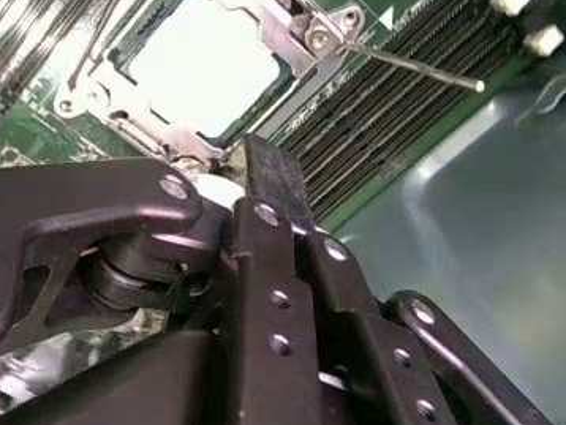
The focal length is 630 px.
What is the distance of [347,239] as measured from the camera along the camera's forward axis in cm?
26.6

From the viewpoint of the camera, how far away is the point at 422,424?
8.2cm

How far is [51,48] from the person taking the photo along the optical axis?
21.6 cm

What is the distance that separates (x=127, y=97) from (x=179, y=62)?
0.024 m

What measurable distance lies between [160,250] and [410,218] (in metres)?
0.158

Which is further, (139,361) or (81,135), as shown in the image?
(81,135)

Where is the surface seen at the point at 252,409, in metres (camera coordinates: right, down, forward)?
(-0.003, 0.022, 0.068)

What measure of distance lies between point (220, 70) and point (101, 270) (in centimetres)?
13.2

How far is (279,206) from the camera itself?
0.133m

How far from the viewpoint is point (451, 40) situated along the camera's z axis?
0.759 feet

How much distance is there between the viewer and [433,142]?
0.255m

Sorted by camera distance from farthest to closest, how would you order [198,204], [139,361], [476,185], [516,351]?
[476,185] → [516,351] → [198,204] → [139,361]

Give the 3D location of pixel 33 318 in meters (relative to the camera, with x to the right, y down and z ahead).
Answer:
(-0.039, 0.016, 0.094)

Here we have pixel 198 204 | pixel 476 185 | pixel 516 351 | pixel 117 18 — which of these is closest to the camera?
pixel 198 204

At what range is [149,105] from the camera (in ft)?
0.744

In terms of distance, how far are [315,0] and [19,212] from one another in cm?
16.4

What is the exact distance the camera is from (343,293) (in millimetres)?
113

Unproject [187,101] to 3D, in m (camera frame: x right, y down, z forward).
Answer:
(-0.035, -0.040, 0.227)

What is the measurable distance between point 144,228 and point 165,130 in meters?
0.137

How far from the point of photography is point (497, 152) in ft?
0.781

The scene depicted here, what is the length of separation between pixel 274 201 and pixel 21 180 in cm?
5.8

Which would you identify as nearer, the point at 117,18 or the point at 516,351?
the point at 516,351

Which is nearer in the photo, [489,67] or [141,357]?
[141,357]
